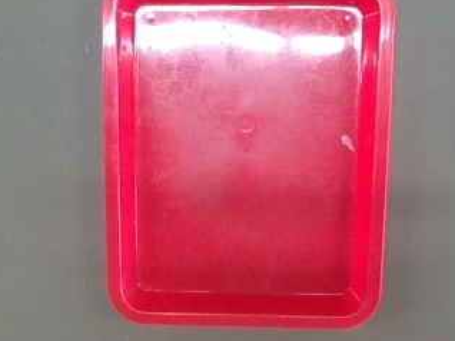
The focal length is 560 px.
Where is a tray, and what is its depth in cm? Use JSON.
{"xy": [248, 80], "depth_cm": 53.4}
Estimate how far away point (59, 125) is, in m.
0.55
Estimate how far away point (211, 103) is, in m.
0.54
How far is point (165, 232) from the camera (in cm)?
55.7
